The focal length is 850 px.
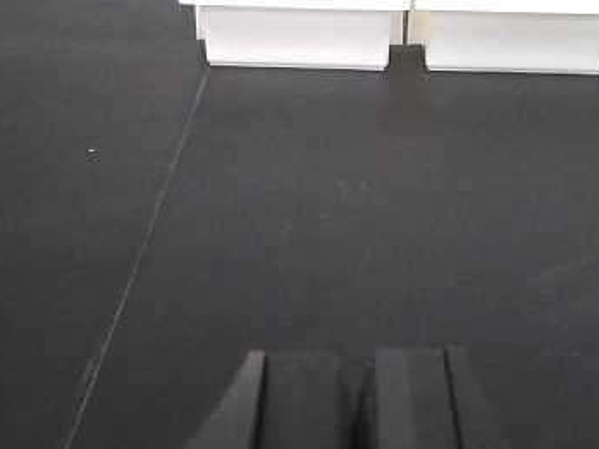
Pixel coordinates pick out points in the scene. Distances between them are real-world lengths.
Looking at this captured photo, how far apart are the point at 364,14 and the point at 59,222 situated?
0.260 metres

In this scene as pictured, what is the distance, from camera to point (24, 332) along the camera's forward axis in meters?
0.368

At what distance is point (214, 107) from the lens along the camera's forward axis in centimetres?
55.5

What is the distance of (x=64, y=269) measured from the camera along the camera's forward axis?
0.406 m

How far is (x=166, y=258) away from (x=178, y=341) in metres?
0.062

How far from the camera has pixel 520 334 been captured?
36.2cm

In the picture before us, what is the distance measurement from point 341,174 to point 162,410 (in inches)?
7.75

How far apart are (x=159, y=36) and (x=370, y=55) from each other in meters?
0.172

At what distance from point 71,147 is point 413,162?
20.2cm

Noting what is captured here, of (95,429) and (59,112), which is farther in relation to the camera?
(59,112)

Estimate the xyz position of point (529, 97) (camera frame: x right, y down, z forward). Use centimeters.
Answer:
(15.7, -8.7, 56.9)

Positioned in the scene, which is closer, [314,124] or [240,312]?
[240,312]

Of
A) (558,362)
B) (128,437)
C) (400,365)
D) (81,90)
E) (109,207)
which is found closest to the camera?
(400,365)

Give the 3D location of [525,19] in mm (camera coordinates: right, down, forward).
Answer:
(157, -142, 576)

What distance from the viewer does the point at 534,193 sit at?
1.513 feet

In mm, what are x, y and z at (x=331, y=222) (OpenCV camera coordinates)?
(16, -1, 438)

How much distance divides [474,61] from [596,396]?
32.9 cm

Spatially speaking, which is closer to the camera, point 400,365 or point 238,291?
point 400,365

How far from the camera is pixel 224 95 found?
0.571 metres

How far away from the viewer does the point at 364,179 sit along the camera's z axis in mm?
477

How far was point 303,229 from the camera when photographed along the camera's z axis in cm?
43.4

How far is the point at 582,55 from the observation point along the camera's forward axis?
59.1 cm

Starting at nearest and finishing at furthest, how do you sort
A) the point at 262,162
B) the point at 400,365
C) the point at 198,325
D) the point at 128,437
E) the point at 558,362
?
1. the point at 400,365
2. the point at 128,437
3. the point at 558,362
4. the point at 198,325
5. the point at 262,162
